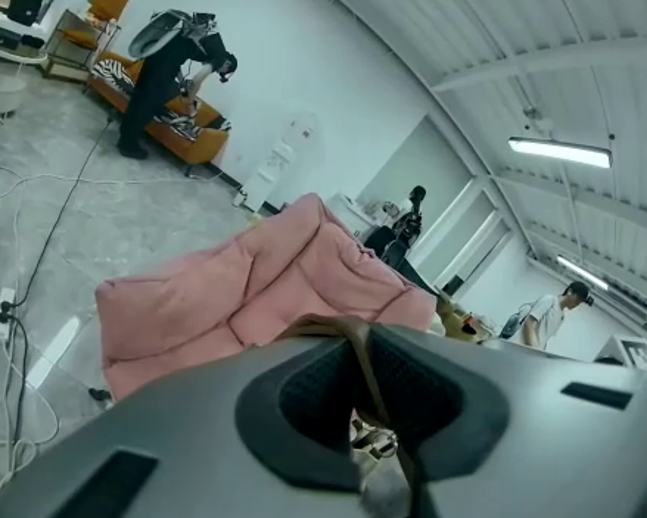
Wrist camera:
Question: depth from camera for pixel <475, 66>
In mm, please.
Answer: 1424

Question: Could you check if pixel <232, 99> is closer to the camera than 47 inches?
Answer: no

